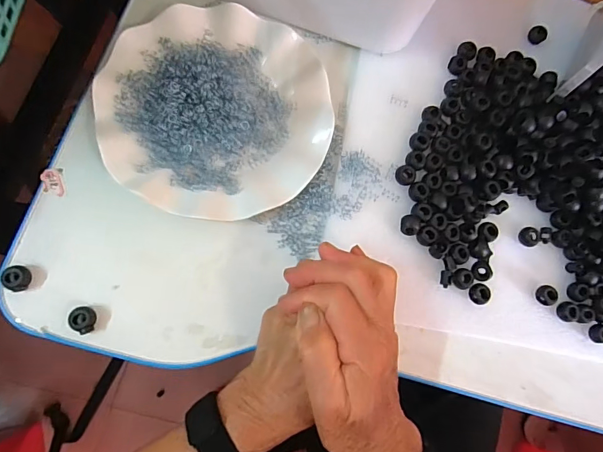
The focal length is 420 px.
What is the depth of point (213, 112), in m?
0.332
